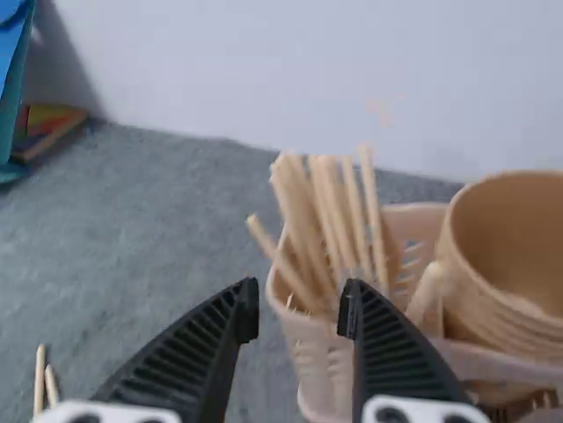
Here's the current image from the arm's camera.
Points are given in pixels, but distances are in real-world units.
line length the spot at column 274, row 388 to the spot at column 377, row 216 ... 0.161 m
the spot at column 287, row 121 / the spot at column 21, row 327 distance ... 0.336 m
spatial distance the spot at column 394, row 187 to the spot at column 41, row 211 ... 0.375 m
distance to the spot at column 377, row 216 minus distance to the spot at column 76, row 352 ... -0.112 m
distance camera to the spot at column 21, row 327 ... 0.337 m
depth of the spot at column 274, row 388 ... 0.289 m
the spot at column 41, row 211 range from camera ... 0.426 m
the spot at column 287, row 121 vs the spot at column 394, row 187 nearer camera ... the spot at column 394, row 187
